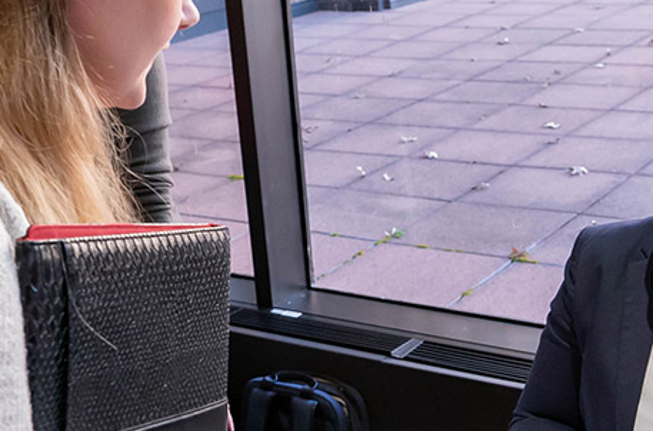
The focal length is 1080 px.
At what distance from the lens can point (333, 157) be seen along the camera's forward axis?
327 cm

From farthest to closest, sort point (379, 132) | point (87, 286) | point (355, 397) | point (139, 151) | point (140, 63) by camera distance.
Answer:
point (379, 132)
point (355, 397)
point (139, 151)
point (140, 63)
point (87, 286)

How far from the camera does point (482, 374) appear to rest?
259cm

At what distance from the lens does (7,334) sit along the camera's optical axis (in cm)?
71

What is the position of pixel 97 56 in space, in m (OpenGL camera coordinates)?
(-0.20, 0.14, -0.96)

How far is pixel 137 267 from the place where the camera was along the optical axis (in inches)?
33.4

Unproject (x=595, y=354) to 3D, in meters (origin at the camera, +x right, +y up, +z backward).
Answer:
(0.43, -0.22, -1.72)

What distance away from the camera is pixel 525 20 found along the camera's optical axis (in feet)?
9.72

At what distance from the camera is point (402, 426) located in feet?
9.02

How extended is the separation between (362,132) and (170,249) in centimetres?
237

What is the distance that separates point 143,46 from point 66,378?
0.32m

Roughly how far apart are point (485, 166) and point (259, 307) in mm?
794

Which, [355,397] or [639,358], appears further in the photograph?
[355,397]

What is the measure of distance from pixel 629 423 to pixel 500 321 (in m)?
1.25

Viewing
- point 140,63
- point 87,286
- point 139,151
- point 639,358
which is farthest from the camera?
point 139,151

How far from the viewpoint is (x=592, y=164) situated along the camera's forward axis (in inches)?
113

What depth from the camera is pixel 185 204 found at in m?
3.53

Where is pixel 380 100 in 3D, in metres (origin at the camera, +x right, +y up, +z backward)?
(0.16, 0.34, -3.20)

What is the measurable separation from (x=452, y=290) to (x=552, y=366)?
1.24m

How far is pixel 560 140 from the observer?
2.95 m

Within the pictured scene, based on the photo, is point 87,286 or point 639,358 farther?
point 639,358

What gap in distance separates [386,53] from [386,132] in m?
0.23
